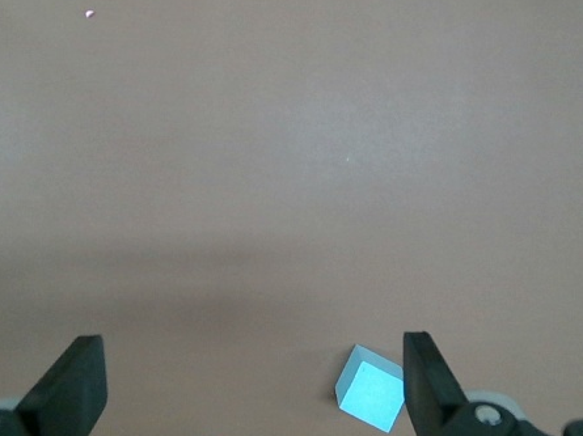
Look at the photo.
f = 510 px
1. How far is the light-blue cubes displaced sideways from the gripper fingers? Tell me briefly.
Maybe 10.4 centimetres right.
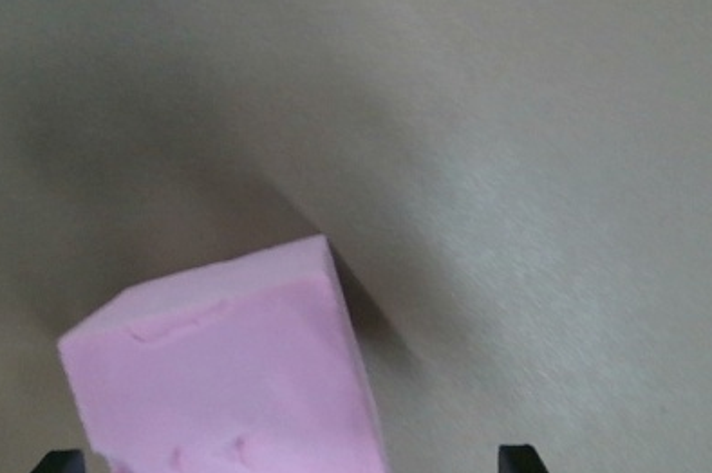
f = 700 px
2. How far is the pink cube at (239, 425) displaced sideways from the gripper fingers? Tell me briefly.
Maybe 1.1 centimetres left.
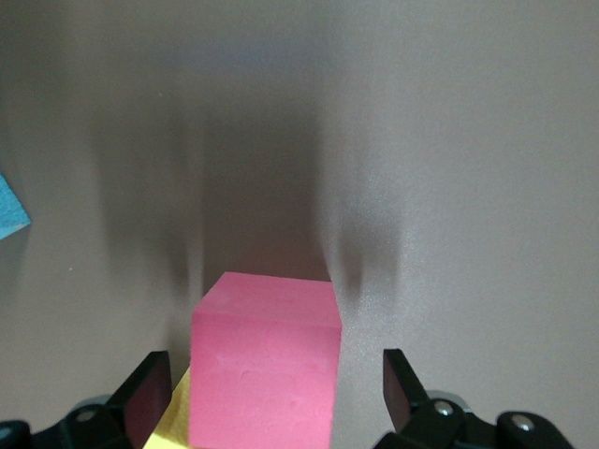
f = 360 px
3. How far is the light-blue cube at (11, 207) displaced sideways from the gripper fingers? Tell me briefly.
Maybe 14.3 centimetres left.
